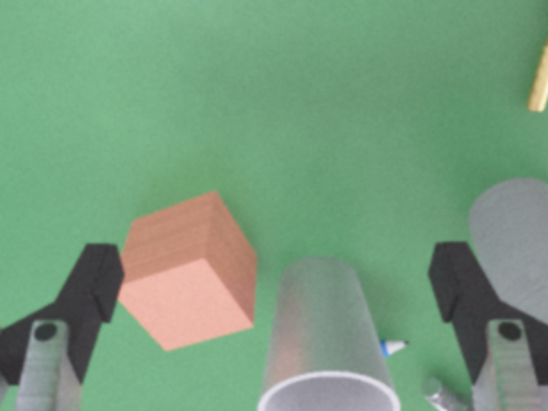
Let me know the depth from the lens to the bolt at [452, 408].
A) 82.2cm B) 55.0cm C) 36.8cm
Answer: C
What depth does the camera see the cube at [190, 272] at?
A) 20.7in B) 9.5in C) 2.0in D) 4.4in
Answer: B
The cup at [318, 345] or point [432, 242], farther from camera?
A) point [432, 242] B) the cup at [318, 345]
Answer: A
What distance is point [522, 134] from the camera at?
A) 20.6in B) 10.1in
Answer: B
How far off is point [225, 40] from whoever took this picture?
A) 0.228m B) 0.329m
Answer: A
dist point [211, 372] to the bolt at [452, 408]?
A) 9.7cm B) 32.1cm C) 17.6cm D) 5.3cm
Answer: C
